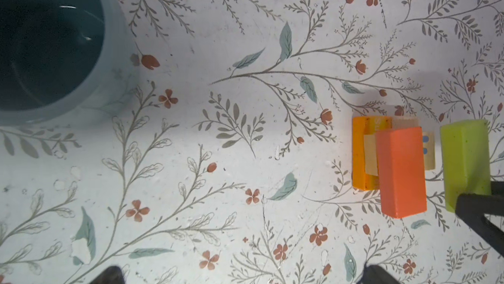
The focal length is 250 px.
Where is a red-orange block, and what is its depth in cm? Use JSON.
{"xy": [399, 144], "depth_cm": 18.2}
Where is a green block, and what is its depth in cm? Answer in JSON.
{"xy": [464, 136], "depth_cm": 17.5}
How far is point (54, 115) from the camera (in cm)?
9.9
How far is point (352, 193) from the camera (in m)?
0.224
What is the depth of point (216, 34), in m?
0.190
